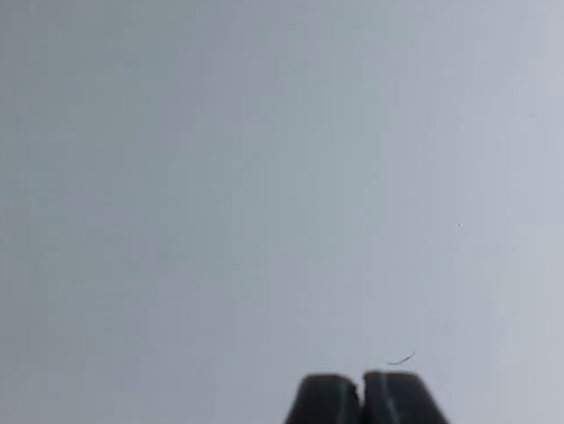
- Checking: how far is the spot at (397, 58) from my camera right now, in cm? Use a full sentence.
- In camera coordinates, the spot at (397, 58) has a depth of 41.5 cm.
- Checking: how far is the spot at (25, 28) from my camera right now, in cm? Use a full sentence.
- In camera coordinates, the spot at (25, 28) has a depth of 41.3 cm.
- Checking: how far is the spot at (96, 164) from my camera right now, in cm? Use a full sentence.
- In camera coordinates, the spot at (96, 164) has a depth of 40.5 cm.
